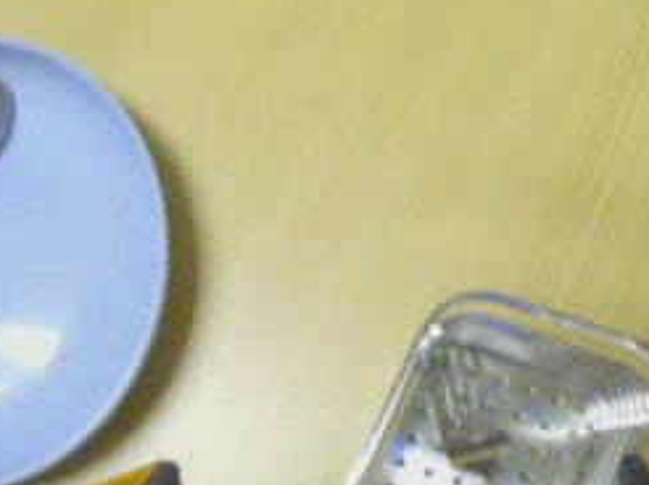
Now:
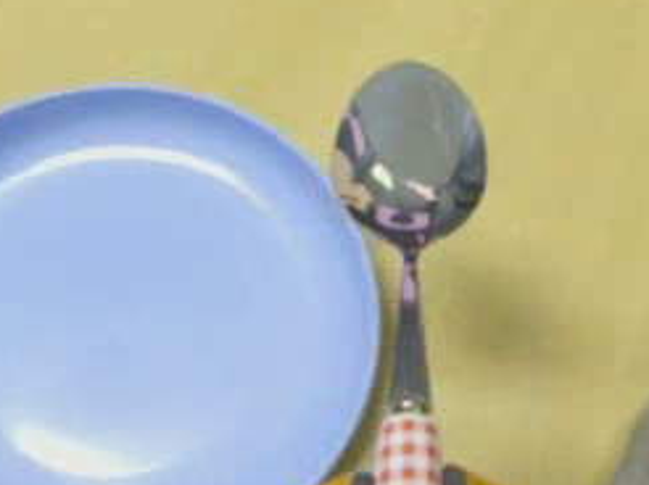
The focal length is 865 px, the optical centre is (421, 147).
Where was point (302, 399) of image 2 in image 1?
[107, 336]
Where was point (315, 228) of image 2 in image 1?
[121, 173]
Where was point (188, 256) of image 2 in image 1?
[18, 200]
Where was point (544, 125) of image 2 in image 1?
[370, 57]
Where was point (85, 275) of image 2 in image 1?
out of view
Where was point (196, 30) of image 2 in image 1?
out of view
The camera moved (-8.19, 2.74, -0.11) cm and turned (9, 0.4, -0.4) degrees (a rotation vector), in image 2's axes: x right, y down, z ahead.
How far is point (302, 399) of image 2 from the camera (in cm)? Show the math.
In image 1: (107, 336)
Lens distortion: too large to triangulate
Estimated depth ≈ 29.5 cm
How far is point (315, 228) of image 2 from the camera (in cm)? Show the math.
In image 1: (121, 173)
Lens distortion: too large to triangulate
Estimated depth ≈ 33.2 cm
